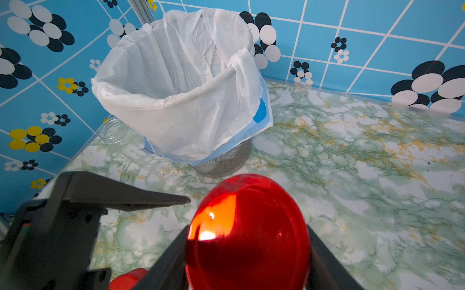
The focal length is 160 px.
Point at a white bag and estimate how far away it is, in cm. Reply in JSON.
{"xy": [150, 100], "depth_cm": 18.7}
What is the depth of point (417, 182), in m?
0.368
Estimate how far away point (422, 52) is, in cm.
39.0
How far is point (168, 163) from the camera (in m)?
0.457
